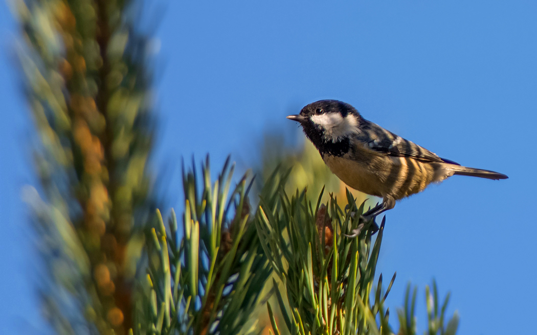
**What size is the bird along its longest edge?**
4 inches

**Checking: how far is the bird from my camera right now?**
12 inches

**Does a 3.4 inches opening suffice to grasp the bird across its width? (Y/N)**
Y

